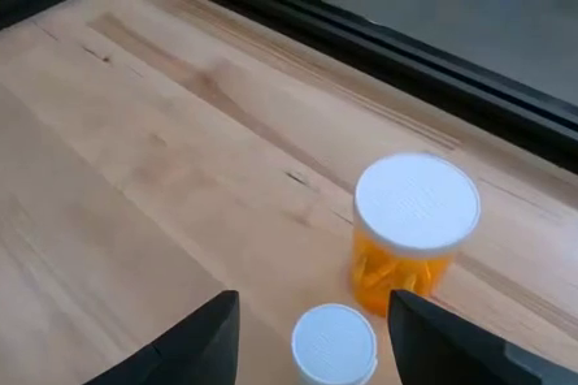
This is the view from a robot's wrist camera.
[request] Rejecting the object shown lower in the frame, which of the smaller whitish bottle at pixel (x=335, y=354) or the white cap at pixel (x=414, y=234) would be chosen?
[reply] the white cap
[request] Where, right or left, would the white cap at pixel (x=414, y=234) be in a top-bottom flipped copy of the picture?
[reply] right
